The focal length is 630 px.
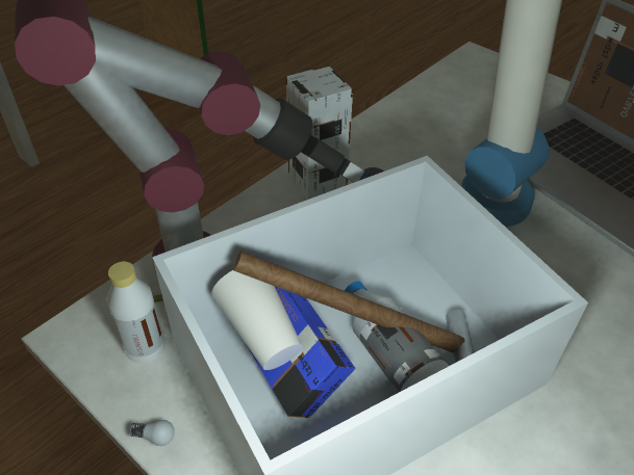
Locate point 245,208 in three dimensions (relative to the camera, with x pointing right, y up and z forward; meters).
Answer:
(-0.120, 0.049, 1.049)

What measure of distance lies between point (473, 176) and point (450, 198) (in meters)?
0.17

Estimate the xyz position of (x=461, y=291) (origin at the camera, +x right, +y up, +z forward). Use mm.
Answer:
(209, -78, 907)

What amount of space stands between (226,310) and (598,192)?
26.93 inches

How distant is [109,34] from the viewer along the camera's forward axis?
0.67 meters

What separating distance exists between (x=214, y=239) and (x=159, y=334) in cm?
16.3

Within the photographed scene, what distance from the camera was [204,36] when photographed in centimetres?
262.0

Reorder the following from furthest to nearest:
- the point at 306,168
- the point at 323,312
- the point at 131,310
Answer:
the point at 306,168, the point at 323,312, the point at 131,310

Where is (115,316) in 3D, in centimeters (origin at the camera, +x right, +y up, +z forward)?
(-24.7, -9.7, 77.1)

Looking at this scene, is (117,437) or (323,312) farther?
(323,312)

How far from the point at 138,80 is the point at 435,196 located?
42.2 cm

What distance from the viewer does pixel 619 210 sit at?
1.04 meters

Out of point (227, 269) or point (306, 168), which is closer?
point (227, 269)

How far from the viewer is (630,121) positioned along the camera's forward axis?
1152 mm

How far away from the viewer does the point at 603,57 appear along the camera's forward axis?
1.15 meters

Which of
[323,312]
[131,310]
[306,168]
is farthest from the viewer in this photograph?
[306,168]

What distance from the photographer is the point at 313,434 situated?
76.4cm

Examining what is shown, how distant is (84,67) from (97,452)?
1204 mm

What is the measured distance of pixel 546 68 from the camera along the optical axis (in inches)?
33.98

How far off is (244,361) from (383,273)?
0.25 meters

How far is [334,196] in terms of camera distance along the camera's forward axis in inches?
32.31

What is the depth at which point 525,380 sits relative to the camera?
0.77m
